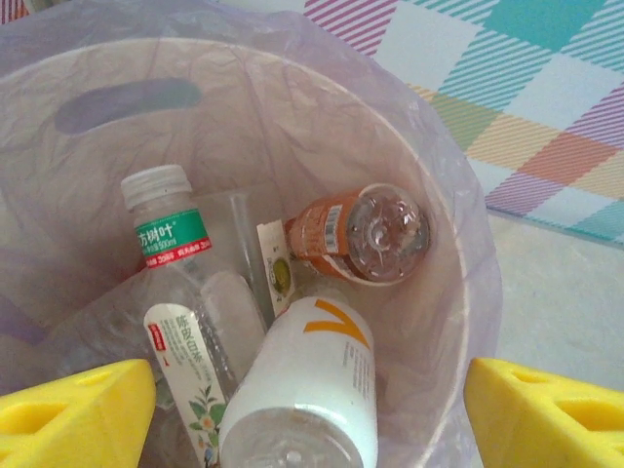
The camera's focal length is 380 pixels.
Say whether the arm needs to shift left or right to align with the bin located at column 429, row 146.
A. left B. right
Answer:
B.
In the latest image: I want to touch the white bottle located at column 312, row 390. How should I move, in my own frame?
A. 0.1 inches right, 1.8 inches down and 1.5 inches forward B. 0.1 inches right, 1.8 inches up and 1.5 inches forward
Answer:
A.
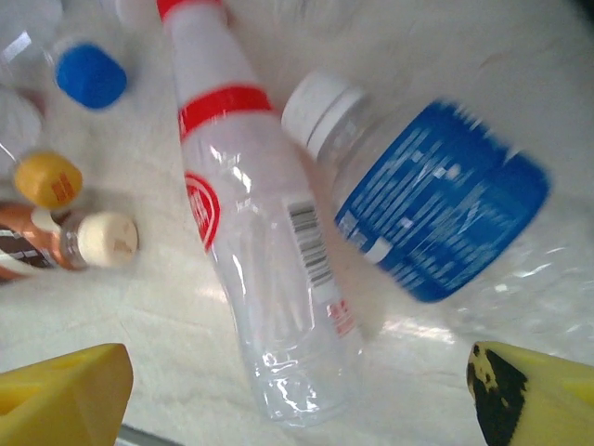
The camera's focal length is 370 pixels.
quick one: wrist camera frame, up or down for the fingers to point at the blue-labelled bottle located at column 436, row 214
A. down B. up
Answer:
B.
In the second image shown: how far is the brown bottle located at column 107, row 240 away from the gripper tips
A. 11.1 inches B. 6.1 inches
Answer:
B.
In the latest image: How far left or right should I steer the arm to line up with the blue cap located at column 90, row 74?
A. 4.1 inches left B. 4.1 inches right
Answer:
A.
